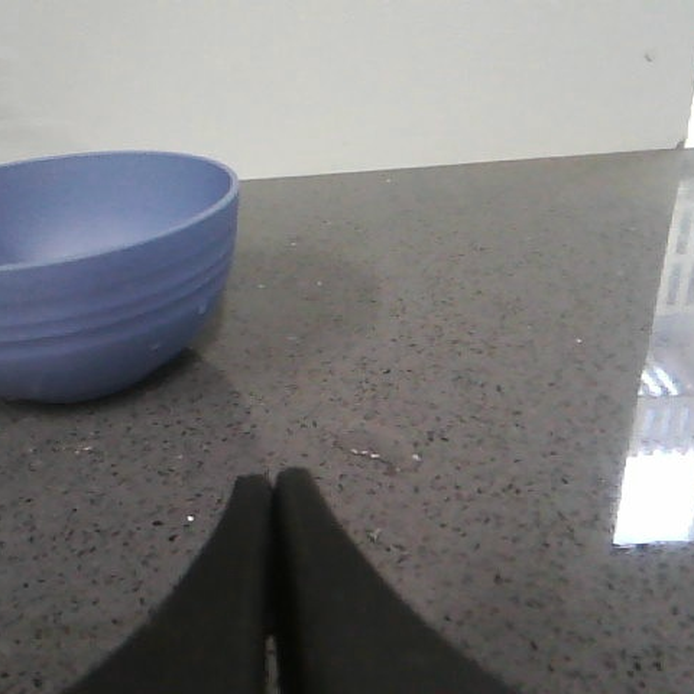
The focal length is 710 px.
Along the gripper's pointing direction, how far is the fingertip plane from the light-blue ribbed bowl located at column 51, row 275? Give it in centimeters.
It's 11.0 cm.
In camera terms, does the TCP go up or down to point at the light-blue ribbed bowl?
The answer is up.
On which side, left or right, of the fingers is the light-blue ribbed bowl?
Should be left.
